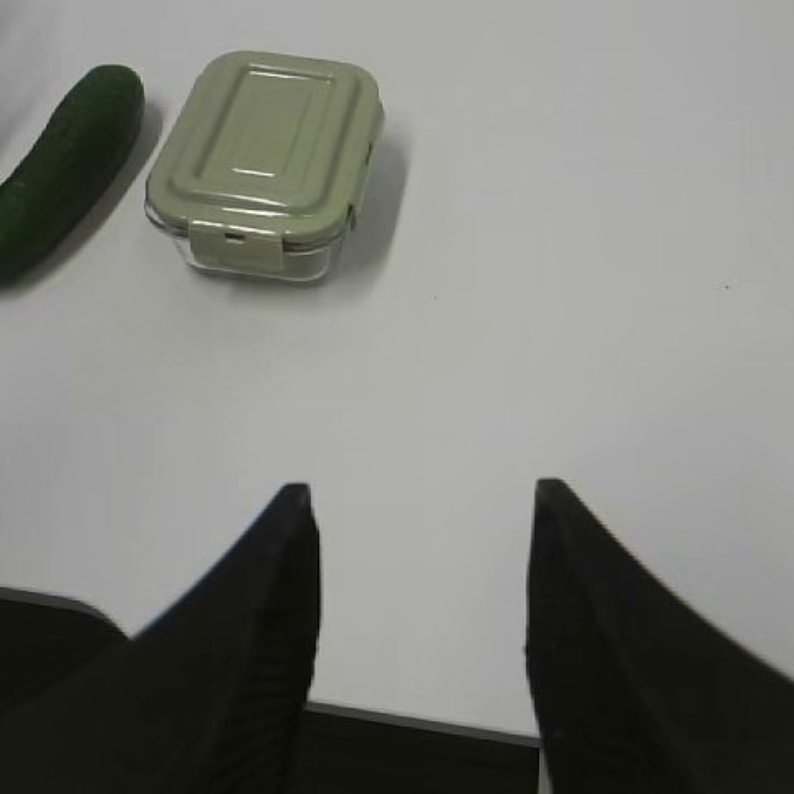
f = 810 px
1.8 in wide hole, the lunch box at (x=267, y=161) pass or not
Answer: No.
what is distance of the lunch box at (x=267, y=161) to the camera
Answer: About 0.415 m.
